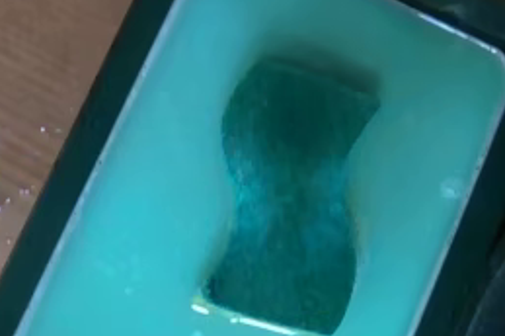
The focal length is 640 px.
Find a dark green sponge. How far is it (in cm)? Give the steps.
Pixel: (301, 108)
Endpoints: (271, 320), (307, 65)
Span in the image = sqrt((307 - 271)^2 + (320 - 65)^2) = 258 px
True span: about 11.6 cm
Depth = focal length * true span / span in the image = 640 * 11.6 / 258 = 28.8 cm
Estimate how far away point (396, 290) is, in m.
0.314
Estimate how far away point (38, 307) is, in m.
0.289
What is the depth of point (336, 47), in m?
0.315
